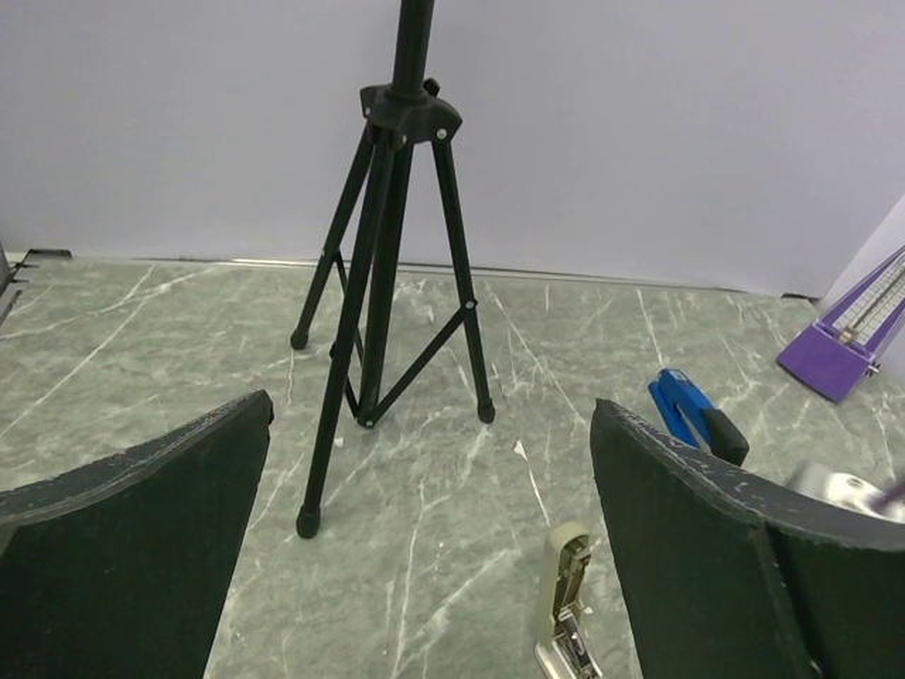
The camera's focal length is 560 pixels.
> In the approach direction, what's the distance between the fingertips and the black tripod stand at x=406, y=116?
233 millimeters
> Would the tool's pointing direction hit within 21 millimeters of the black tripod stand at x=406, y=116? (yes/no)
no
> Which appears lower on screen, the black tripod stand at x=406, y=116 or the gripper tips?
the gripper tips
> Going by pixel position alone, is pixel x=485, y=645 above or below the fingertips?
below
